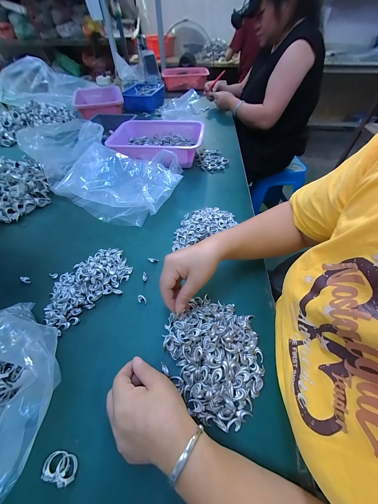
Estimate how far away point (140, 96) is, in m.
1.008
